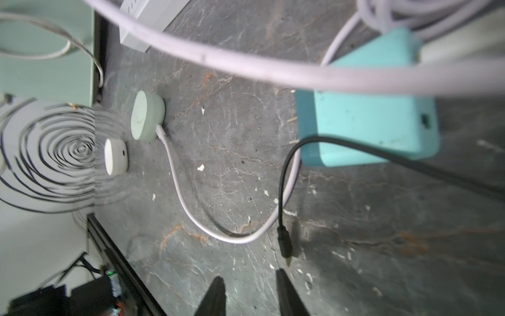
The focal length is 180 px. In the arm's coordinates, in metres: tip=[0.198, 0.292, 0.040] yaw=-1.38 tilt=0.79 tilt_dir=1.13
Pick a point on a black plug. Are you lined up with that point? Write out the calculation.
Black plug: pixel (284, 243)
Spot straight below the gripper: (279, 238)
Gap right in the picture ≈ 0.004 m
Gap up in the picture ≈ -0.003 m
Picture right, in the arm's axes = (cos(yaw), sin(yaw)) = (cos(-1.38), sin(-1.38)) = (0.190, -0.982)
Picture up, in the arm's axes = (-sin(yaw), cos(yaw)) = (0.982, 0.190)
Move = gap right * picture right + gap up * picture up = 0.004 * (0.190, -0.982) + (-0.003) * (0.982, 0.190) = (-0.002, -0.004) m
Goal = tip + move = (0.198, 0.292) + (-0.002, -0.004) = (0.196, 0.288) m
Distance to move = sqrt((-0.002)^2 + (-0.004)^2) = 0.004 m
Lined up (within 0.02 m)? 0.004 < 0.02, so yes
